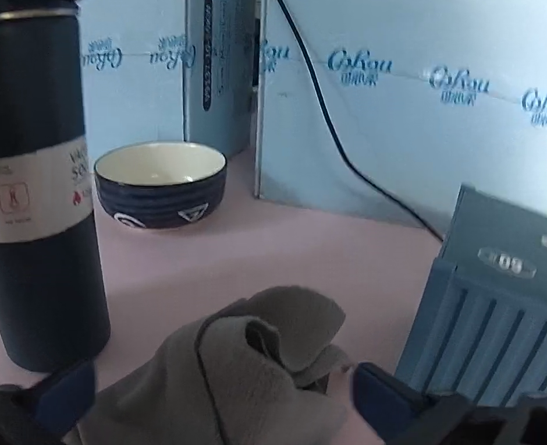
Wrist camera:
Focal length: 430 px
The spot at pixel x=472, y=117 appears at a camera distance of 32.9 cm.
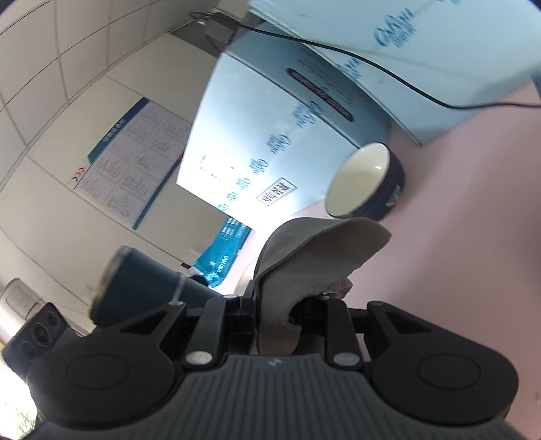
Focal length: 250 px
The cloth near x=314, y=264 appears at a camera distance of 10.8 cm.
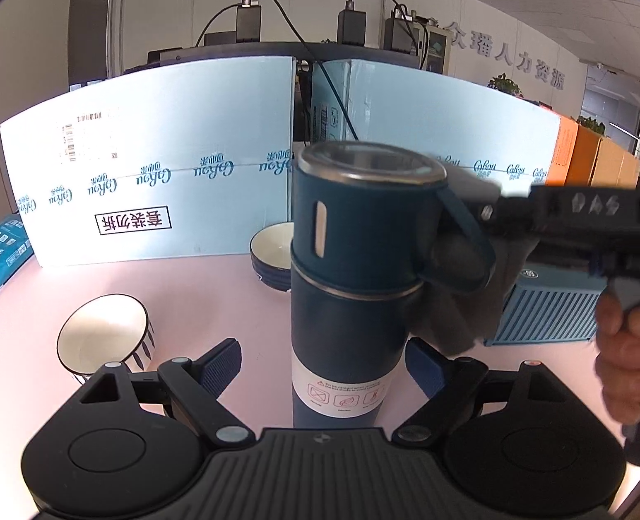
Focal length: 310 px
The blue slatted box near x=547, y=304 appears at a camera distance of 27.7 cm.
